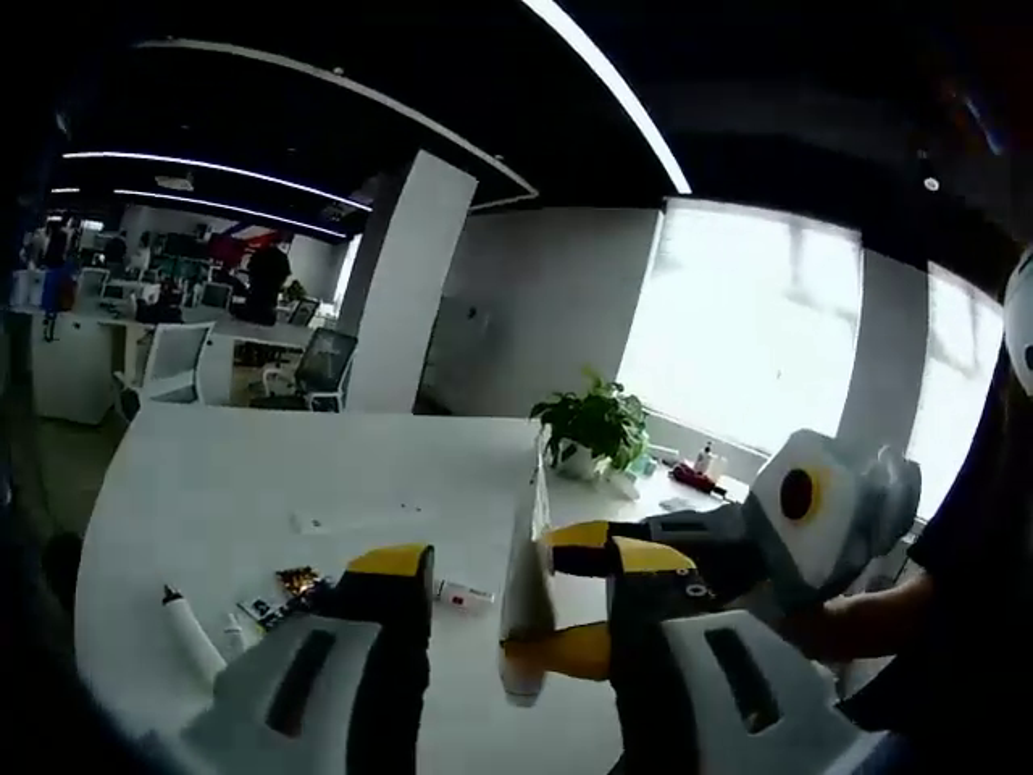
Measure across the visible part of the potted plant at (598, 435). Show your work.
Physical span ≈ 33.2 cm
Endpoints: (568, 392), (622, 471)
Span in the image = √((622 - 568)² + (471 - 392)²) = 96 px
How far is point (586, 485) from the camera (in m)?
1.088
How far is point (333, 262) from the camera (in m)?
4.996
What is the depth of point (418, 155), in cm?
240.4
